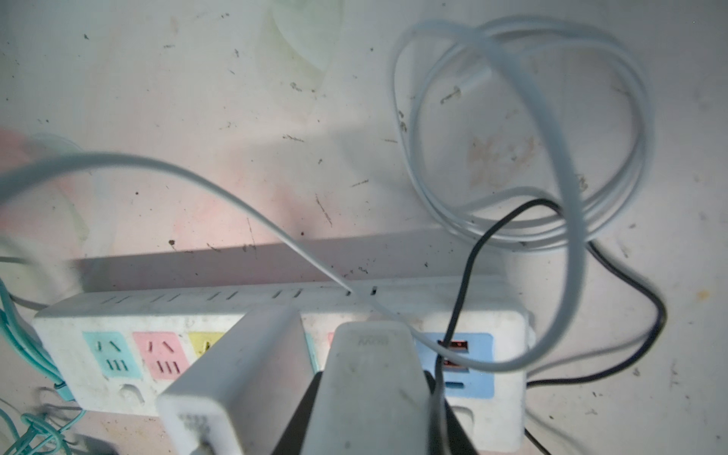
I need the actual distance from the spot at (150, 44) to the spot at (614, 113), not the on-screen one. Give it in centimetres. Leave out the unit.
21.8
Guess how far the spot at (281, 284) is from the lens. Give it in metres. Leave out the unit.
0.157
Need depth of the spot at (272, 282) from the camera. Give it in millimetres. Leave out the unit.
161
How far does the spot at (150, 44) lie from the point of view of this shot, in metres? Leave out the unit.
0.131
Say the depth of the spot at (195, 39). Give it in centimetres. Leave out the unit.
12.6
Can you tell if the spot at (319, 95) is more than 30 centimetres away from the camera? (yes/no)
No
